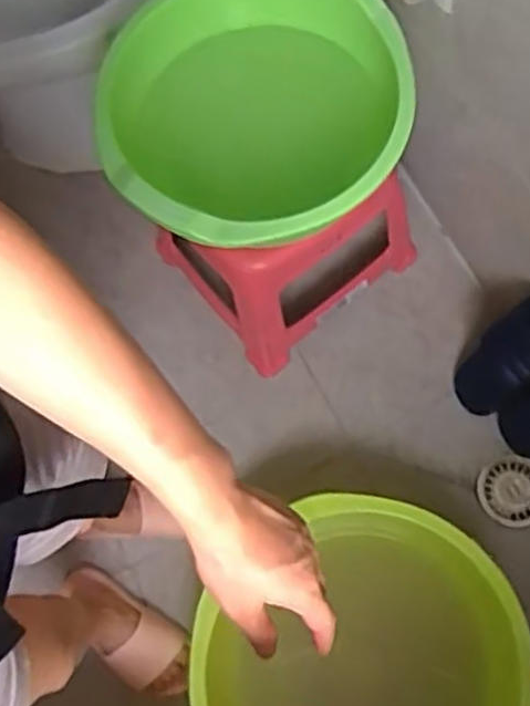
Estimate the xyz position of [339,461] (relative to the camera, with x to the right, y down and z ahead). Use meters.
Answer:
(0.124, 0.180, 1.295)

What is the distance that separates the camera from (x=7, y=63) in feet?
3.675

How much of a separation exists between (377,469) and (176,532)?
1.109ft

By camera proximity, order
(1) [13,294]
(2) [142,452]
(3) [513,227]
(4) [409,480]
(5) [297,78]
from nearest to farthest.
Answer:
(1) [13,294] → (2) [142,452] → (5) [297,78] → (3) [513,227] → (4) [409,480]

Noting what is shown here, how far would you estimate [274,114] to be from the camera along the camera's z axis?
3.280ft

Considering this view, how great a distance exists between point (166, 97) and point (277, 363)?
1.537 feet

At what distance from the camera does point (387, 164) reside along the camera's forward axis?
848mm

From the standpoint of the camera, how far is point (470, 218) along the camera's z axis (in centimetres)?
121.3

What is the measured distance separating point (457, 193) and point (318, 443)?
47.3 cm

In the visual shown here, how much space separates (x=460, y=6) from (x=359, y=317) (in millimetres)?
556

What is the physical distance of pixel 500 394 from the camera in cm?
116.6

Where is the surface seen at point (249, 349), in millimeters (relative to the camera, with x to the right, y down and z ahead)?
(-25, -7, 1314)

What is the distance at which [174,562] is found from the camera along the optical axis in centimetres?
126.5

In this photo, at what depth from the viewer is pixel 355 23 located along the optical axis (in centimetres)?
92.4

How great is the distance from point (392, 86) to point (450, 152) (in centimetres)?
27.2

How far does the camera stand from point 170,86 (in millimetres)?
1009

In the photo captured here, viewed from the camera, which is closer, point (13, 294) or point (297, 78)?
point (13, 294)

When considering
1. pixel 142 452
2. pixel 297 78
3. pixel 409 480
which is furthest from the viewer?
pixel 409 480

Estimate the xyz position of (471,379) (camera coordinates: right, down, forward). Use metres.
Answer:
(0.320, 0.040, 1.188)

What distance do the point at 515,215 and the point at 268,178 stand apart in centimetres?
35.7

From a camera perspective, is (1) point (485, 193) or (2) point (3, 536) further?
(1) point (485, 193)

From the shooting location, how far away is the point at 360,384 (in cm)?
131.1

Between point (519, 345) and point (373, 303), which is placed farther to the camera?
point (373, 303)
